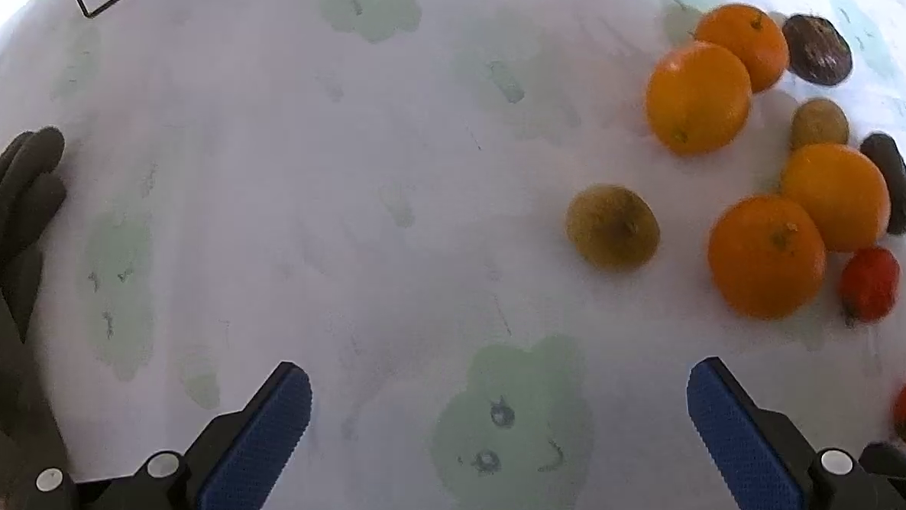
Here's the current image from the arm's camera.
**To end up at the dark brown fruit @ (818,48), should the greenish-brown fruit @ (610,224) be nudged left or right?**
right

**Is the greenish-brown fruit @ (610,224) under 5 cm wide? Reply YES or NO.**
YES

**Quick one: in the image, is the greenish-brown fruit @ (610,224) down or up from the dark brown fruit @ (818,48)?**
down

